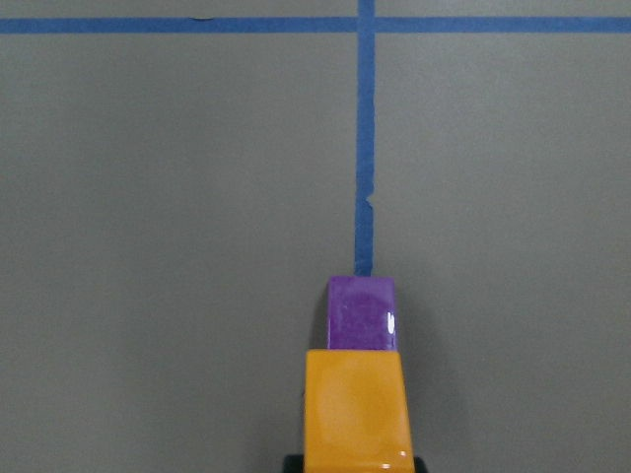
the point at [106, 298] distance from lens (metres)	0.239
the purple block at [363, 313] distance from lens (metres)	0.201
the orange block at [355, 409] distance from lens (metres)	0.149
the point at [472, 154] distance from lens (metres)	0.246
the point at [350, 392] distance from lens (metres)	0.153
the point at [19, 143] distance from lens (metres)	0.257
